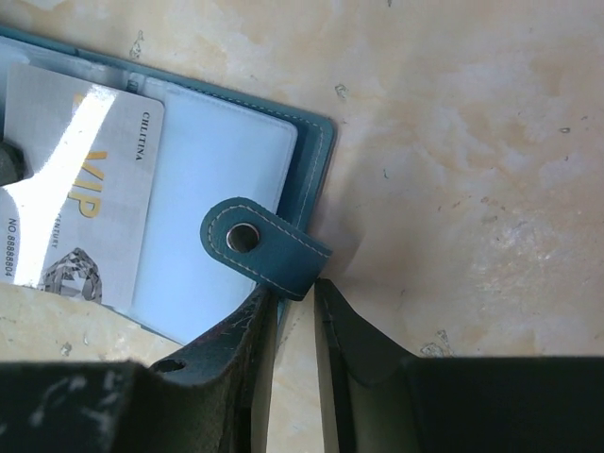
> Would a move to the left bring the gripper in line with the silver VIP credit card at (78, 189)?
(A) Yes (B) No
A
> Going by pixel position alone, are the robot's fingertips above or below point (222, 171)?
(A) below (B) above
A
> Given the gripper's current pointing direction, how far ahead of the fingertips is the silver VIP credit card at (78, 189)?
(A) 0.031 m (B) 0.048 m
A
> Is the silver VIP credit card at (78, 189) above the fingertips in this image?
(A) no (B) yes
B
